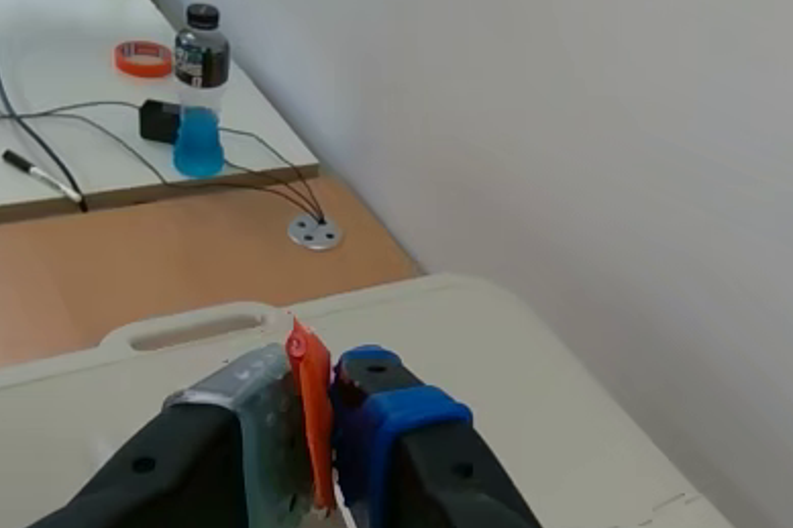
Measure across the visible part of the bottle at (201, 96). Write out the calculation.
Actual span ≈ 22.5 cm
Opposite edges: (201, 5), (201, 176)
Span in the image = 176 - 5 = 171 px
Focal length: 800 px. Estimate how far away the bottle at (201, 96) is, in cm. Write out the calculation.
Distance from the camera = focal length · actual span / span in the image = 800 · 22.5 / 171 = 105.3 cm
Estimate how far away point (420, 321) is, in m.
0.65
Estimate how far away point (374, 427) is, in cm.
10.5
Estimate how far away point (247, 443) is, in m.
0.11
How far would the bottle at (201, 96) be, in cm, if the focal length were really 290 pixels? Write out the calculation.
Distance from the camera = focal length · actual span / span in the image = 290 · 22.5 / 171 = 38.2 cm
